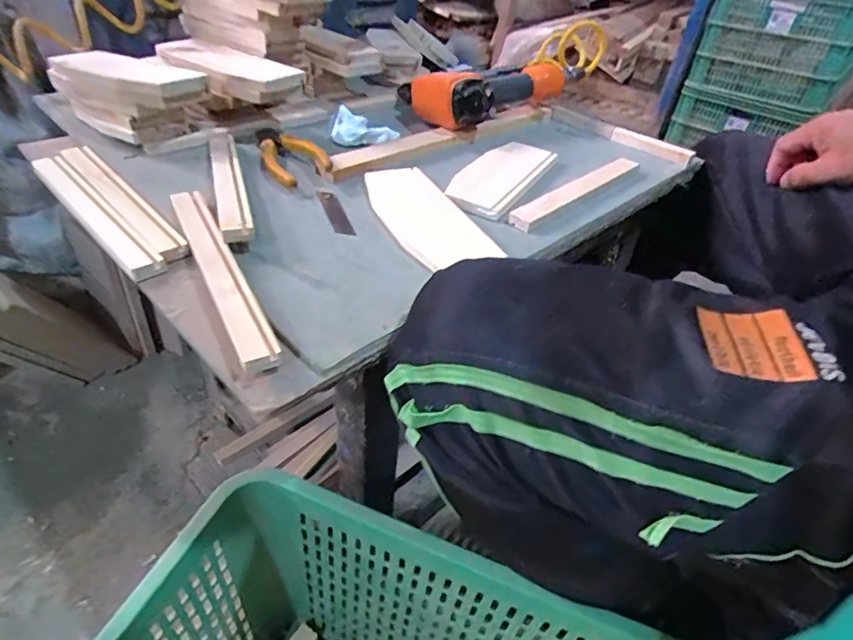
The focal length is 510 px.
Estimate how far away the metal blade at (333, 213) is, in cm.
47.2
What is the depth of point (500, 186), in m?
0.543
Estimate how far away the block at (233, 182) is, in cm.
47.8
